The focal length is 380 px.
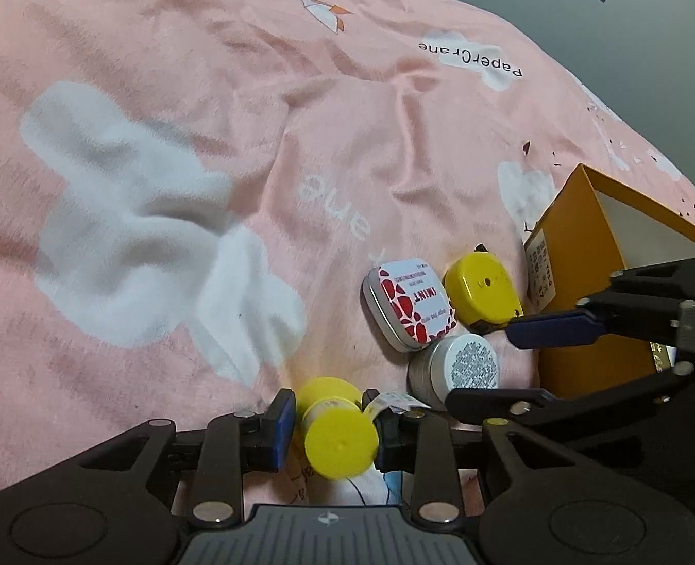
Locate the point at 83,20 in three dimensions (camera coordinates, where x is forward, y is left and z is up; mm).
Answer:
(103, 107, 112)

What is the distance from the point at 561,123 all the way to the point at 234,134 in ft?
1.732

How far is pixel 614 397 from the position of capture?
3.79 inches

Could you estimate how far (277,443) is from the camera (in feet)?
0.325

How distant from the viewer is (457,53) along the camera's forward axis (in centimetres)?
51.1

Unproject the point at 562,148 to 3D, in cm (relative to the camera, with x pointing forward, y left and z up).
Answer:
(47.5, -31.6, 20.0)

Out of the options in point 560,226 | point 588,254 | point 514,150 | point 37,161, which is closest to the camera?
point 37,161

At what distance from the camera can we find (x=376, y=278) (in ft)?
0.640

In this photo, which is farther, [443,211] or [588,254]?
[443,211]

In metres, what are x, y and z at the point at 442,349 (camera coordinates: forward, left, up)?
(0.188, -0.048, -0.033)

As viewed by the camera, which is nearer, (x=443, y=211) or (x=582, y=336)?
(x=582, y=336)

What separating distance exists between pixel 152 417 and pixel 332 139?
0.200m

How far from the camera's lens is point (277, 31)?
25.8 cm

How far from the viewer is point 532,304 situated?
0.904ft

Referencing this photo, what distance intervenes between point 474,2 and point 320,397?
210.3 cm

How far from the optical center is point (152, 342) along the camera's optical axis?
10.5 centimetres

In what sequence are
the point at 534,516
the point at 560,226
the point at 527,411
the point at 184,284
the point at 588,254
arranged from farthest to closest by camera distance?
the point at 560,226
the point at 588,254
the point at 184,284
the point at 527,411
the point at 534,516

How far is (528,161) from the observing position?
1.088 ft

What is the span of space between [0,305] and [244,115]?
0.536 feet

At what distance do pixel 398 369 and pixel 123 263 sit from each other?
0.456 feet

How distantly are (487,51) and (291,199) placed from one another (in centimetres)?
53.0

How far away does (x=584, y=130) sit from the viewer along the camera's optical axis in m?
0.528

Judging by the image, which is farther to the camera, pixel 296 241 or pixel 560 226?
pixel 560 226
